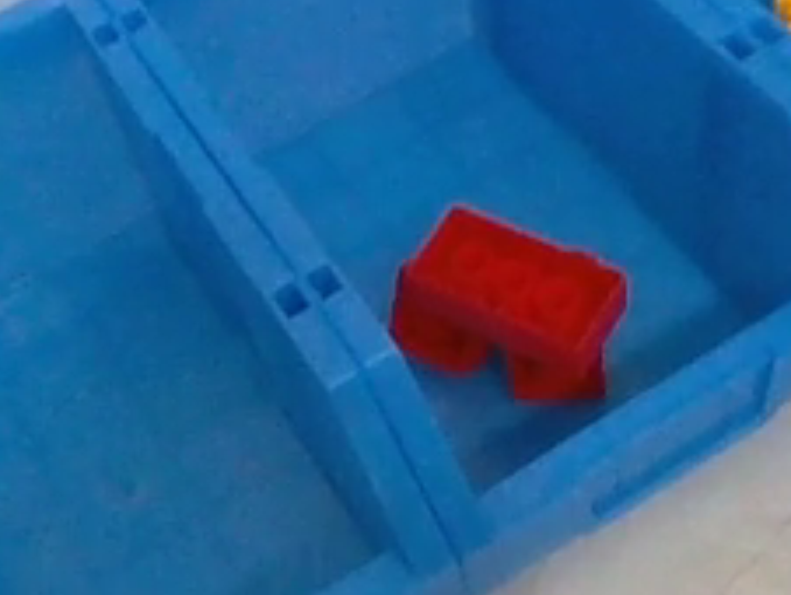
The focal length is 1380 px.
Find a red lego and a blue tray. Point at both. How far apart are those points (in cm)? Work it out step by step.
Red lego: pixel (484, 285), depth: about 44.2 cm
Blue tray: pixel (117, 477), depth: about 48.3 cm
Gap in the image plane: about 14.3 cm
Depth gap = 48.3 - 44.2 = 4.1 cm
Distance = sqrt(gap in the image plane^2 + depth gap^2) = sqrt(14.3^2 + 4.1^2) = 14.9 cm
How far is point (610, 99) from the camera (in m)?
0.486
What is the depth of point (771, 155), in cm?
40.7
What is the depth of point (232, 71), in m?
0.519
